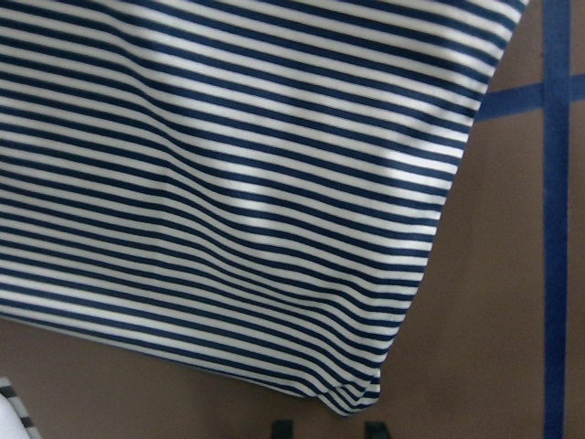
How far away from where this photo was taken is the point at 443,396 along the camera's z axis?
20.6 cm

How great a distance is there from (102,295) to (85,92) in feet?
0.293

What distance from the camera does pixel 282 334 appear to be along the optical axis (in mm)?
194

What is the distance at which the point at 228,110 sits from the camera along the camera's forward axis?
157mm

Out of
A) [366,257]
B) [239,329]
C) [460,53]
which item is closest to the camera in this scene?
[460,53]

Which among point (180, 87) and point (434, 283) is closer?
point (180, 87)

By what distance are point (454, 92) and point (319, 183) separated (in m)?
0.059

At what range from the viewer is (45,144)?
0.561 feet

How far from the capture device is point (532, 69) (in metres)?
0.157

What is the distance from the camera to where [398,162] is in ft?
0.527

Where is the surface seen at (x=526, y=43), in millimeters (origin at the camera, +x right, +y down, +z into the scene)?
(86, -64, 155)

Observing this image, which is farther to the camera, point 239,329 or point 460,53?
point 239,329

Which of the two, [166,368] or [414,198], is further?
[166,368]

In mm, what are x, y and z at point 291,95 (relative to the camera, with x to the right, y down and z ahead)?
(-1, -45, 156)

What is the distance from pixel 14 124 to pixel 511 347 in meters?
0.236

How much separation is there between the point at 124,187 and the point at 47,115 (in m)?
0.040

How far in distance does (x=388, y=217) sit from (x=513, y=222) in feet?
0.184

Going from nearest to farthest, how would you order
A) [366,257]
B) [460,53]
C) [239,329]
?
[460,53]
[366,257]
[239,329]

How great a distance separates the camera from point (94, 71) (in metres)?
0.159

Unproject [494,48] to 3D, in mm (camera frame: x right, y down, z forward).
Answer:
(71, -60, 149)

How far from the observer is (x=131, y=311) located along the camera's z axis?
0.639 feet

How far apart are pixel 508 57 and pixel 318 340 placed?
0.140 metres

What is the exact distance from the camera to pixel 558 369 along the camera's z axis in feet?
0.661
